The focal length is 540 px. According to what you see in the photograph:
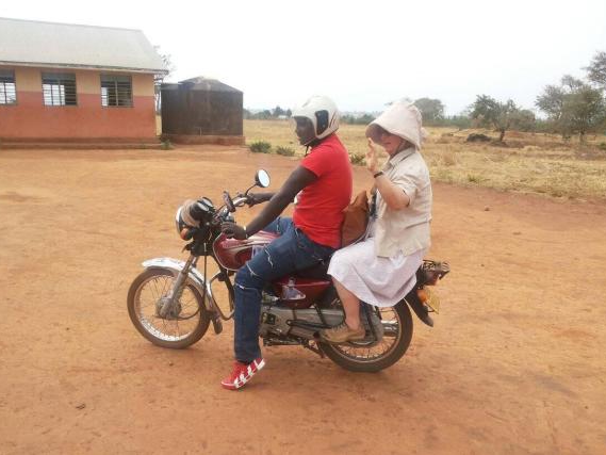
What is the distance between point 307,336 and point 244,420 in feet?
2.27

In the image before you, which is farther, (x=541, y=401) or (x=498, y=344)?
(x=498, y=344)

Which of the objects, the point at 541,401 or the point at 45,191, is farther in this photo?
the point at 45,191

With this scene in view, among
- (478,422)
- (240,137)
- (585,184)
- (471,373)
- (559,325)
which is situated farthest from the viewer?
(240,137)

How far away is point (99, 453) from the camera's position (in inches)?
109

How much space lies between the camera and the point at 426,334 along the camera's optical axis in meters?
4.42

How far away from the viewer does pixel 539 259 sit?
22.3ft

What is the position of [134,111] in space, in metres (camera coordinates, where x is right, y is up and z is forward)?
(-6.18, 4.27, 19.96)

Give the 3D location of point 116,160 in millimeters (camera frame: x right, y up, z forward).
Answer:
(-5562, 2004, 16229)

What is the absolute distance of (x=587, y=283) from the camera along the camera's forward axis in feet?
19.3

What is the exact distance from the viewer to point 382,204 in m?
3.19

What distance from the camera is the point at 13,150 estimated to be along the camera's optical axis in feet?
58.9

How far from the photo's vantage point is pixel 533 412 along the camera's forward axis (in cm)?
325

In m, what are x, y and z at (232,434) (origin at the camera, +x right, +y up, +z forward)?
(-0.38, -1.12, 2.93)

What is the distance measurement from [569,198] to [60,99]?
16.7 m

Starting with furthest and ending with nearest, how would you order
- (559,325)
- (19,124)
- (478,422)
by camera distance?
(19,124)
(559,325)
(478,422)

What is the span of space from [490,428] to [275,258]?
1592 mm

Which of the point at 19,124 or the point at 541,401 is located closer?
the point at 541,401

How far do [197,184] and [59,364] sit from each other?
803cm

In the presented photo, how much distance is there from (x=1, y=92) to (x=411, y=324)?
19.3 metres

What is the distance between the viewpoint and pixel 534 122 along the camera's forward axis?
3228 cm

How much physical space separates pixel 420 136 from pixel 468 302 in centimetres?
261

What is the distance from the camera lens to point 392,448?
2.87m
